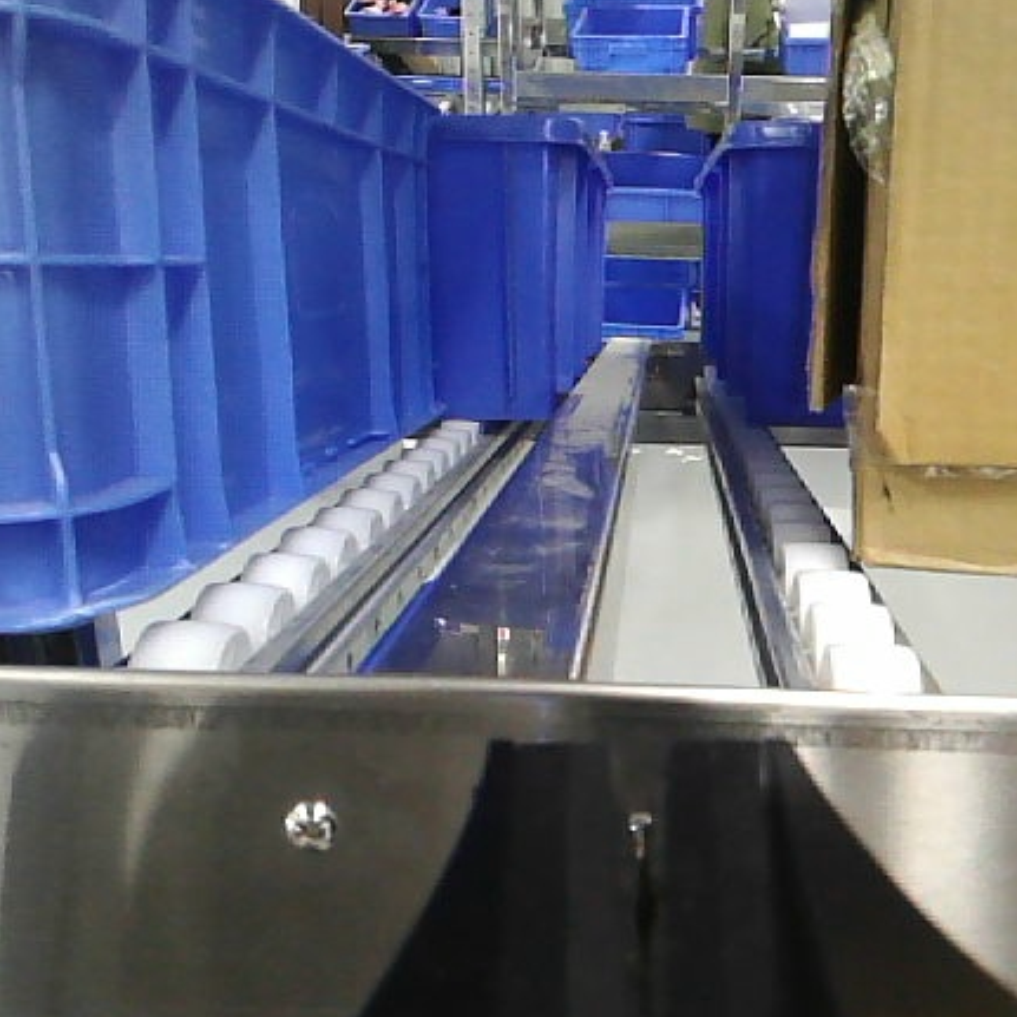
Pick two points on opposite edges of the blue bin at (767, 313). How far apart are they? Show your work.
Physical span ≈ 17.2 cm
Edges: (753, 122), (776, 424)
Apparent span = √((776 - 753)² + (424 - 122)²) = 303 px
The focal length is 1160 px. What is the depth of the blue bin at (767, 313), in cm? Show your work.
Depth = focal length × physical span / apparent span = 1160 × 17.2 / 303 = 65.8 cm
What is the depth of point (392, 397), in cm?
53.6
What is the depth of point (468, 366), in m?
0.671
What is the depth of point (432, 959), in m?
0.081
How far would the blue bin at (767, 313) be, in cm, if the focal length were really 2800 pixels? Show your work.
Depth = focal length × physical span / apparent span = 2800 × 17.2 / 303 = 158.9 cm
